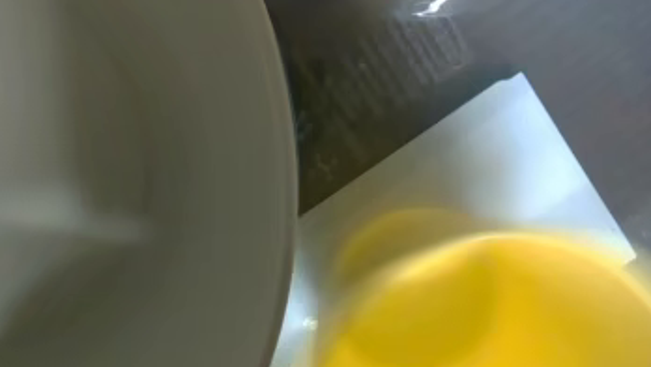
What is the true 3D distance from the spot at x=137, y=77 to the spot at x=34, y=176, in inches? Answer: About 1.5in
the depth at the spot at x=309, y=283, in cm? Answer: About 18.5cm
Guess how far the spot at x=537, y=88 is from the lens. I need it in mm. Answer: About 187mm
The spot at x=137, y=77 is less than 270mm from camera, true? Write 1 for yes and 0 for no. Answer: 1
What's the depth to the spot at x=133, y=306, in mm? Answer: About 147mm
